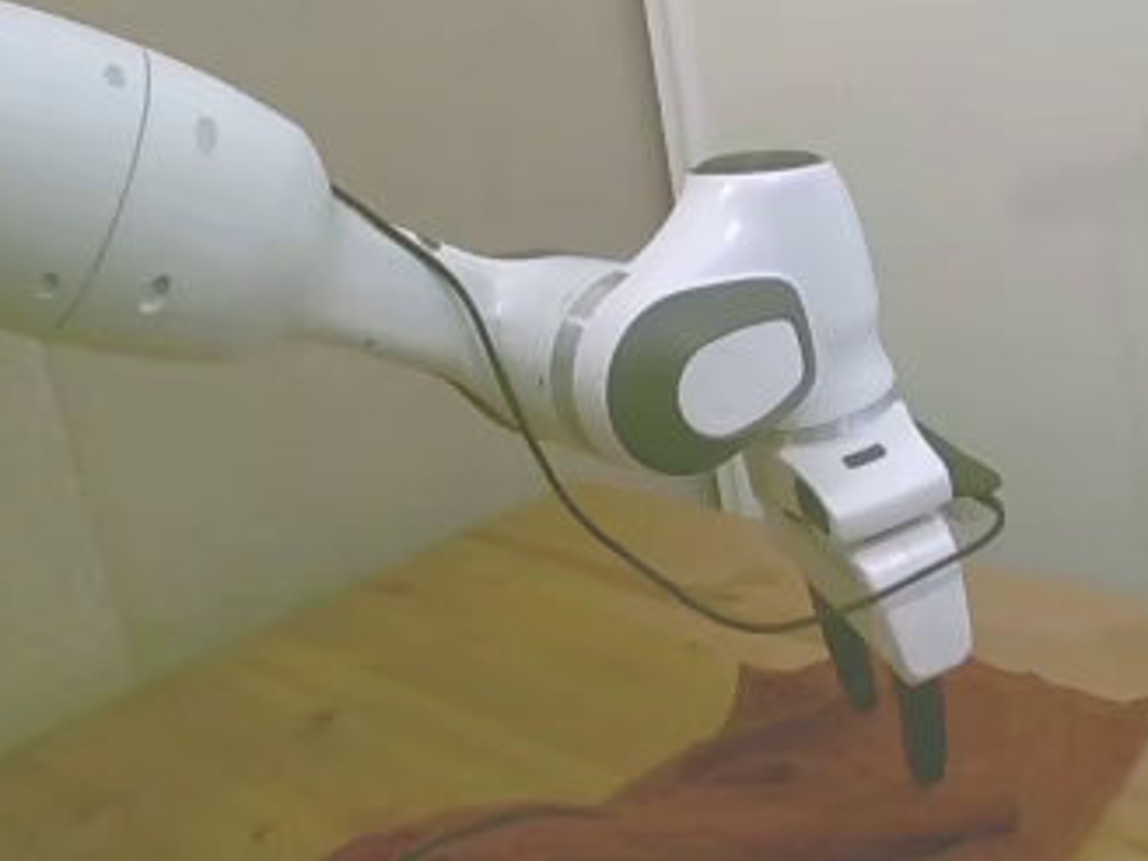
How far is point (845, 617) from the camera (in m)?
0.803
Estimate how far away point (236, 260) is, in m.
0.469
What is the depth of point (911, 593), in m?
0.651
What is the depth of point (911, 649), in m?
0.655
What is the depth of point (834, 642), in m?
0.810
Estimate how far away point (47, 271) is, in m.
0.441
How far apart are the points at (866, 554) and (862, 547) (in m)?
0.004
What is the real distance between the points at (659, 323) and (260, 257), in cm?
17.9
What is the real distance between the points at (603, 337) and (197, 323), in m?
0.181
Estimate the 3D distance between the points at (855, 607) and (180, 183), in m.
0.400
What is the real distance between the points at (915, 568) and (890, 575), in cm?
1.3
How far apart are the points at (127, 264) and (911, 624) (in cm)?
37.9
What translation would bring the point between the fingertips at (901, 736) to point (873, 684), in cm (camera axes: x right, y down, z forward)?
-1.4, -2.1, 3.3
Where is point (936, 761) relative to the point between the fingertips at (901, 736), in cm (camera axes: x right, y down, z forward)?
1.4, -0.1, -4.9
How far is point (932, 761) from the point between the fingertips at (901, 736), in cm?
5.2
